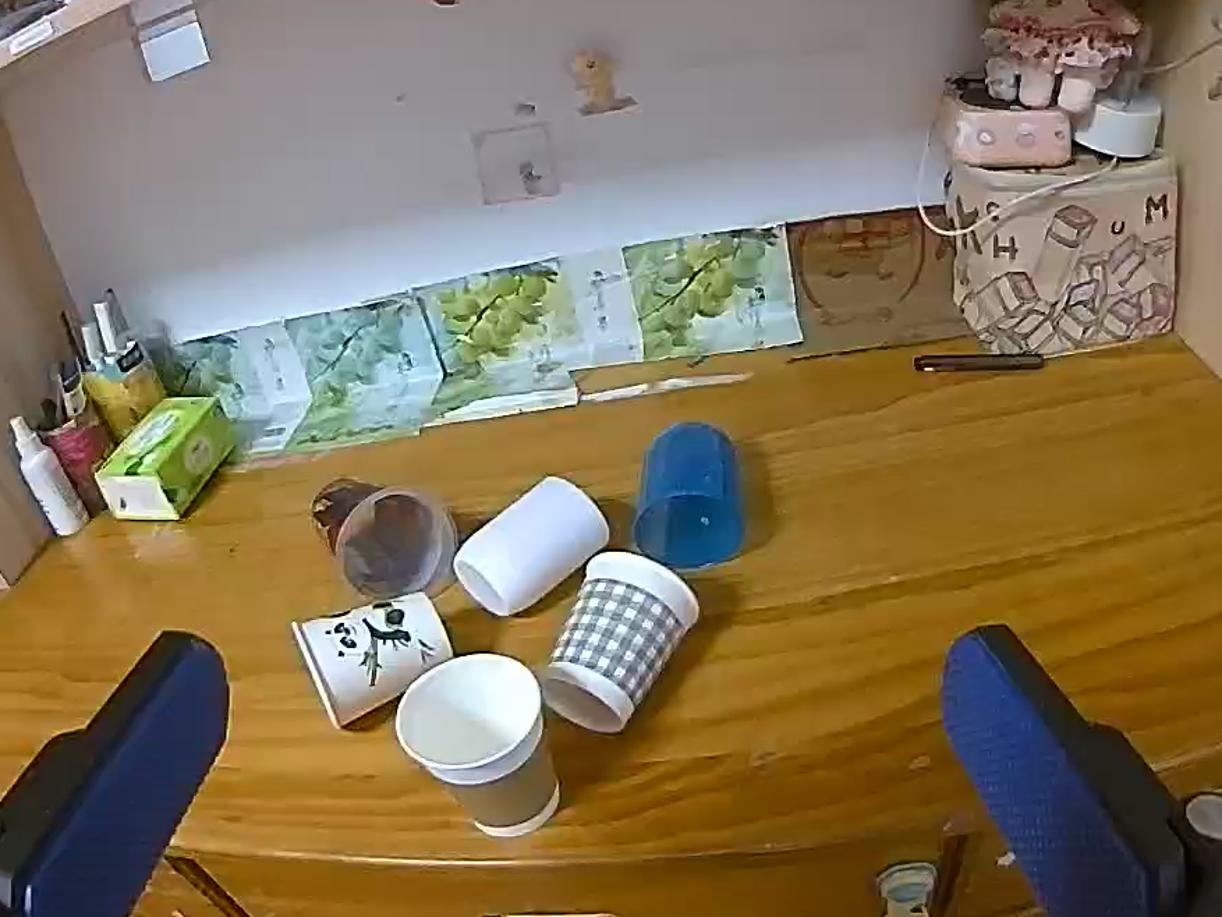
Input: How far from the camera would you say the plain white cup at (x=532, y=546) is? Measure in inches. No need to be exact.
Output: Roughly 21 in.
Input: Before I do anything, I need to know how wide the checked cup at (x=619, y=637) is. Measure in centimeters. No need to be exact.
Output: Roughly 6 cm.
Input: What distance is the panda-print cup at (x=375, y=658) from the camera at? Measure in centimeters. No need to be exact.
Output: That's 48 cm.
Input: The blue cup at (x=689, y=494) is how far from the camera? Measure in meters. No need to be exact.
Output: Depth: 0.54 m.
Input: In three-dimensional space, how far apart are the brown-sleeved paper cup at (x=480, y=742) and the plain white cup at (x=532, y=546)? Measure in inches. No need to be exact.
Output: My estimate is 7 in.
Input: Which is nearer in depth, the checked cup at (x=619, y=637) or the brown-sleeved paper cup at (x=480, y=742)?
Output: the brown-sleeved paper cup
